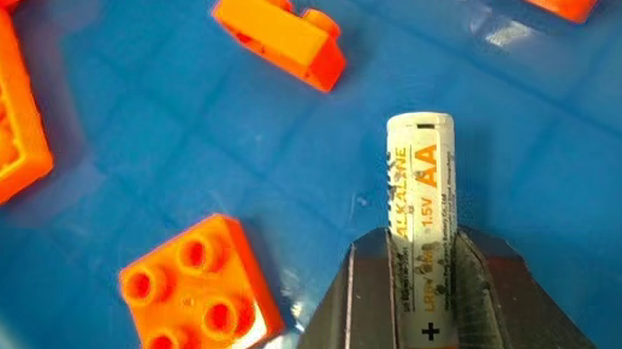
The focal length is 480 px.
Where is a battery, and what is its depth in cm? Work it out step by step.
Position in the image: (420, 137)
Opposite edges: (391, 234), (455, 232)
Apparent span = sqrt((455 - 391)**2 + (234 - 232)**2) = 64 px
Real span ~ 1.3 cm
Depth = focal length * real span / apparent span = 480 * 1.3 / 64 = 9.8 cm
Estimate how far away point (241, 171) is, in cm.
12.8
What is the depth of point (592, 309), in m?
0.10
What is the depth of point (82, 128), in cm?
14.5
